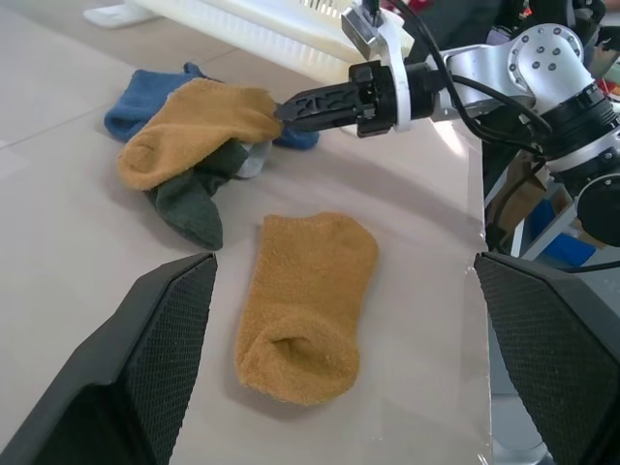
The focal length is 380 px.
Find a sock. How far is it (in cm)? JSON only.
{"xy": [297, 356], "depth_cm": 21.3}
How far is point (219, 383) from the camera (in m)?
0.204
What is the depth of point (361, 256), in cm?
29.8
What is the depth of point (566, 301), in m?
0.069
